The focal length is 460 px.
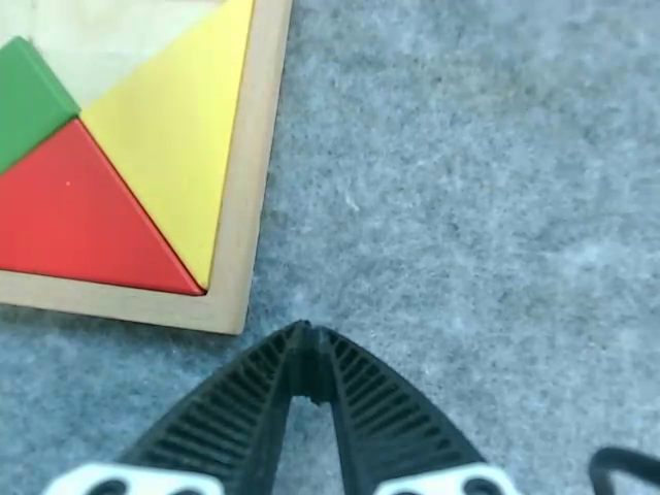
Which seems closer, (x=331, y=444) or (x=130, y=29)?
(x=331, y=444)

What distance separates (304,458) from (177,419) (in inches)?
2.16

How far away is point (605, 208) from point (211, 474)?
12.3 cm

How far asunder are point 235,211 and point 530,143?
0.089 m

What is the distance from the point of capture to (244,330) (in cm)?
13.8

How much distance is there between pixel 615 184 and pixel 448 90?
2.20 inches

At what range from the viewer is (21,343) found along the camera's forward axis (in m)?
0.143

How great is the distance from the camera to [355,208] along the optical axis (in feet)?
0.461

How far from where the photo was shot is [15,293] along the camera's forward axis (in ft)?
0.448

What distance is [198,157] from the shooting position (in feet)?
0.450

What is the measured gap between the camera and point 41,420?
0.456 feet

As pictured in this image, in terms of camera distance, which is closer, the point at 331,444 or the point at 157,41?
the point at 331,444

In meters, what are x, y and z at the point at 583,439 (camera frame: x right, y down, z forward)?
(0.065, 0.052, 0.126)

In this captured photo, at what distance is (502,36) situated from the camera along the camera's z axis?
14.4 centimetres

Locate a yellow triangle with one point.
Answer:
(176, 124)

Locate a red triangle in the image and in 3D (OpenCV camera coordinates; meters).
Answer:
[72, 206], at (-0.079, -0.012, 0.138)

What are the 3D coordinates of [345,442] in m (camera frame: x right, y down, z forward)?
(0.001, 0.037, 0.088)

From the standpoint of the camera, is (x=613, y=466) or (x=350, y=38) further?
(x=350, y=38)

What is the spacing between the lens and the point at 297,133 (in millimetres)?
145
